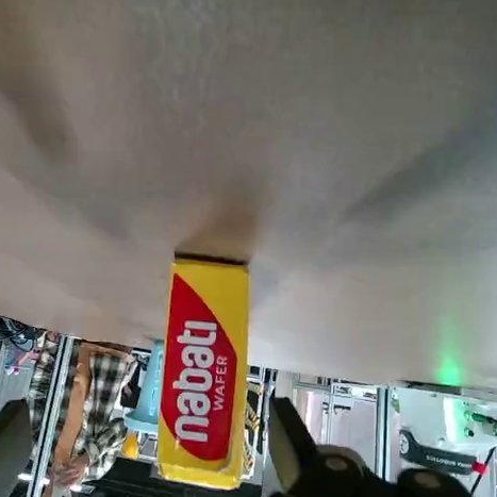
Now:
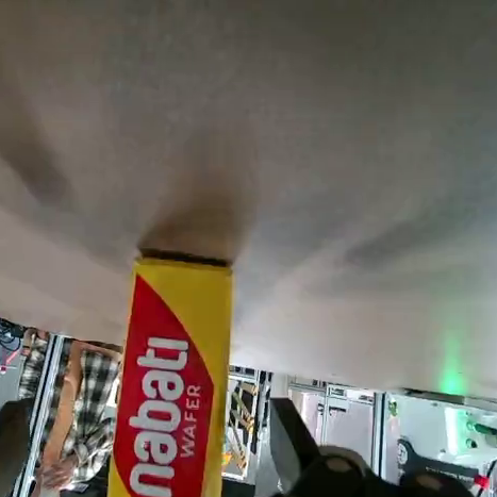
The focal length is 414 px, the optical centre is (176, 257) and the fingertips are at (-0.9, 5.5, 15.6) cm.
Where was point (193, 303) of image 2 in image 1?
[219, 294]
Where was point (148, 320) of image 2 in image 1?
[184, 307]
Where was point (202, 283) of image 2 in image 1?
[226, 278]
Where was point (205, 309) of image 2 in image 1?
[229, 297]
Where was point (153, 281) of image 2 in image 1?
[187, 277]
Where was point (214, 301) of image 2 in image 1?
[236, 291]
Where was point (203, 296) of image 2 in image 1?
[227, 288]
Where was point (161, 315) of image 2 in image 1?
[194, 303]
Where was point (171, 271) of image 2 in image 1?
[201, 269]
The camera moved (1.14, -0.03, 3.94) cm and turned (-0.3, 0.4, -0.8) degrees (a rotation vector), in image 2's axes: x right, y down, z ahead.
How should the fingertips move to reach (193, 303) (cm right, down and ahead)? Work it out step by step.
Same point in image 1: (219, 294)
Lens distortion: small
Corrected for the turn = (219, 294) rotated by (0.3, -0.4, 0.8) degrees = (216, 292)
Disparity in x = 216 − 193 = 23 px
Pixels from centre = 216 − 176 = 40 px
Depth = (focal length × move right − pixels from centre × move ahead) ÷ disparity = (414 × 1.14 − 40 × 3.94) ÷ 23 = (471.96 − 157.6) ÷ 23 = 314.36 ÷ 23 = 13.7 cm
Right of the camera = (x − centre x) × depth ÷ focal length = (193 − 176) × 13.7 ÷ 414 = 0.6 cm
Down from the camera = (y − centre y) × depth ÷ focal length = (303 − 257) × 13.7 ÷ 414 = 1.5 cm
From the fingertips = (right, down, depth) − fingertips = (0.6, 1.5, 13.7) − (-0.9, 5.5, 15.6) = (1.5, -4.0, -1.9) cm
Is that point where the fingertips would close? no
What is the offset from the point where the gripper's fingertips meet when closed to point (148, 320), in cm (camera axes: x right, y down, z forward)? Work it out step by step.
Same point in image 1: (184, 307)
Lens distortion: small
Corrected for the turn = (184, 307) rotated by (0.3, -0.4, 0.8) degrees = (180, 305)
Disparity in x = 180 − 148 = 32 px
Pixels from centre = 180 − 176 = 4 px
Depth = (focal length × move right − pixels from centre × move ahead) ÷ disparity = (414 × 1.14 − 4 × 3.94) ÷ 32 = (471.96 − 15.76) ÷ 32 = 456.2 ÷ 32 = 14.3 cm
Right of the camera = (x − centre x) × depth ÷ focal length = (148 − 176) × 14.3 ÷ 414 = -1.0 cm
Down from the camera = (y − centre y) × depth ÷ focal length = (320 − 257) × 14.3 ÷ 414 = 2.2 cm
From the fingertips = (right, down, depth) − fingertips = (-1.0, 2.2, 14.3) − (-0.9, 5.5, 15.6) = (-0.1, -3.3, -1.3) cm
Is that point where the fingertips would close? no
